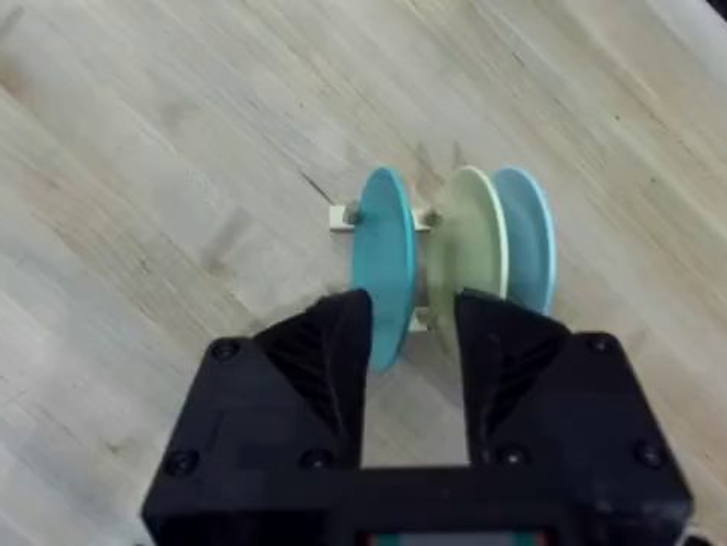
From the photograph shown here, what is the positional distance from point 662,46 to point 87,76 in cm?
41.0

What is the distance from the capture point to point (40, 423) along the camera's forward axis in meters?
0.364

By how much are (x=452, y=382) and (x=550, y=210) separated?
143 mm

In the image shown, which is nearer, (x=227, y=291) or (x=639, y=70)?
(x=227, y=291)

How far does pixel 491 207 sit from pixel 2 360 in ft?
1.027

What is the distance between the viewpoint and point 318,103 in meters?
0.383

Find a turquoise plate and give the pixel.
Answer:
[383,260]

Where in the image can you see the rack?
(371, 223)

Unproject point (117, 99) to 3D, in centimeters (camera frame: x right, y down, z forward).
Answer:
(-15.9, -11.3, 37.4)

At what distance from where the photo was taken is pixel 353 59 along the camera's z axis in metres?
0.386

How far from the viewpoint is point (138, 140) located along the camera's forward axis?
0.374m

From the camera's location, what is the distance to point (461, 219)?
318 mm

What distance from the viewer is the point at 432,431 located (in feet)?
1.245

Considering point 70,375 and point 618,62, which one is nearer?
point 70,375

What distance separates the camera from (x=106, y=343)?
0.368 metres

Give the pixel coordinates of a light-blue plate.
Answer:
(527, 235)

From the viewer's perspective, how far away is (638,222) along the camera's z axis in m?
0.396

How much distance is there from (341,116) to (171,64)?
11.6 cm

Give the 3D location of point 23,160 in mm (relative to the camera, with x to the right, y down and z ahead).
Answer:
(-214, -72, 369)

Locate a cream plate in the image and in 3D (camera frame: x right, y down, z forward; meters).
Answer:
(467, 241), at (0.059, -0.018, 0.310)
